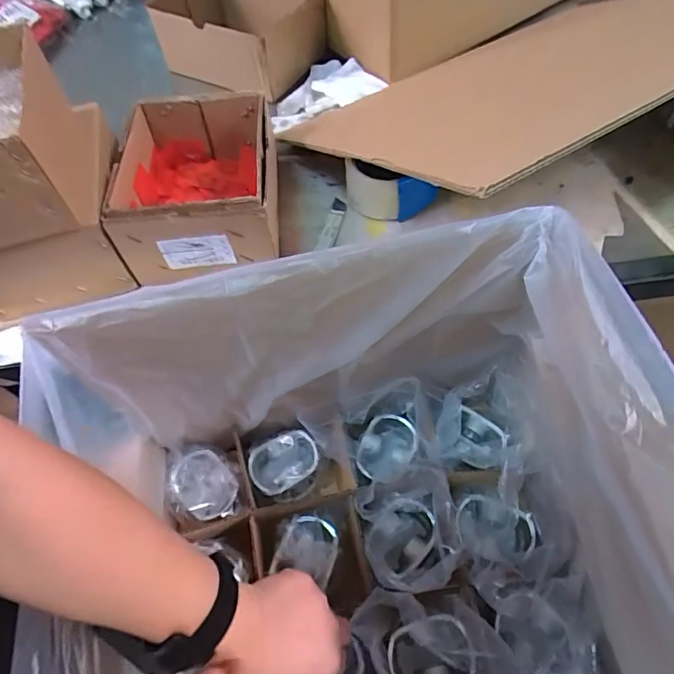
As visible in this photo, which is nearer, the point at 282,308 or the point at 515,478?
the point at 282,308

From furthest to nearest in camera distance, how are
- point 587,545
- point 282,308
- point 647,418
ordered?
point 587,545 > point 282,308 > point 647,418

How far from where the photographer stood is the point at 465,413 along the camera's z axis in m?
0.53

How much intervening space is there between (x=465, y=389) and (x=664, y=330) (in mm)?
466

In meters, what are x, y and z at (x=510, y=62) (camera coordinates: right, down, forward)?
(0.246, -0.389, 0.664)

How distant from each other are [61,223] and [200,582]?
316mm

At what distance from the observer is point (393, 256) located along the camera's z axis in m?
0.31

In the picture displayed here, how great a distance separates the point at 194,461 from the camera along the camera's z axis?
50.9cm

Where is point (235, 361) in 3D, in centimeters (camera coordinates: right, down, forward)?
(-8.4, 2.0, 38.5)

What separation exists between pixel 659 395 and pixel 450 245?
0.15 meters

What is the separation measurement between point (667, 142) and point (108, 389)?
26.47 inches

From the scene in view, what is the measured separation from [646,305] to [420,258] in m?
0.55

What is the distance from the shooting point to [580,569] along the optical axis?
1.243ft

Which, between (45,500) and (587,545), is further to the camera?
(587,545)

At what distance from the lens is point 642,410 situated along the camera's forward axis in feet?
0.81

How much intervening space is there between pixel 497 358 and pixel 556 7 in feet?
2.17

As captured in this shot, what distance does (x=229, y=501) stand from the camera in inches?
19.15

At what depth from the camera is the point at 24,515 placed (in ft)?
0.80

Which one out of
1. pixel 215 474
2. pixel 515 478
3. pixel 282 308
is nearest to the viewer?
pixel 282 308

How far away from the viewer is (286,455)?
0.52 metres

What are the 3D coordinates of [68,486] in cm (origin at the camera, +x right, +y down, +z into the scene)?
(-14.9, 8.3, 26.0)

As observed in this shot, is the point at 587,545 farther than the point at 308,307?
Yes

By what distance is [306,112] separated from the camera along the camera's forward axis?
0.63 metres
